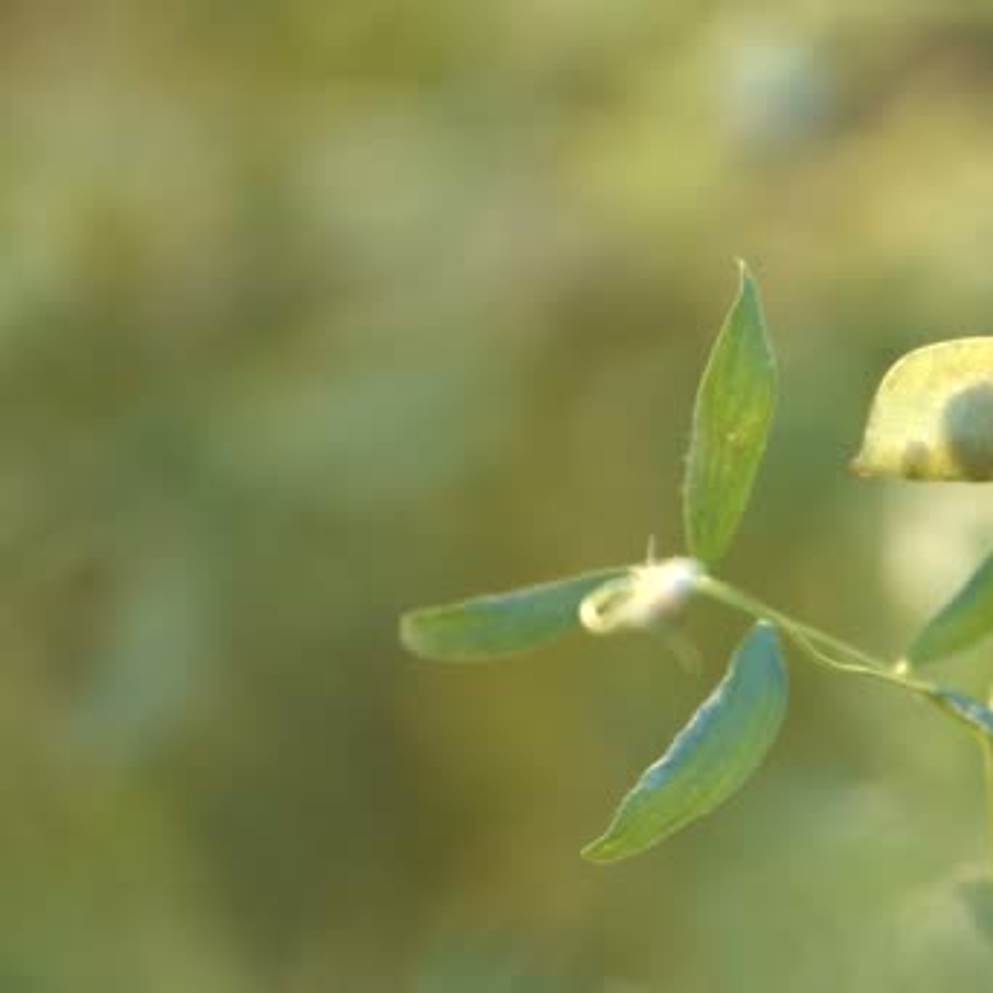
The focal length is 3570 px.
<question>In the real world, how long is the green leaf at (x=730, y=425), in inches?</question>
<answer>My estimate is 0.6 in.</answer>
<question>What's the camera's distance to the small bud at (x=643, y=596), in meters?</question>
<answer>I'd say 0.186 m.</answer>
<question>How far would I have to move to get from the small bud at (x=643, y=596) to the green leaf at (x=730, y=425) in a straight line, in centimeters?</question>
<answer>~1.2 cm</answer>
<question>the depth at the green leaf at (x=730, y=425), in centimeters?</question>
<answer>It's 19.4 cm away.</answer>
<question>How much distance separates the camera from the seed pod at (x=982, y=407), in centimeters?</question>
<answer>Maybe 18.5 cm.</answer>
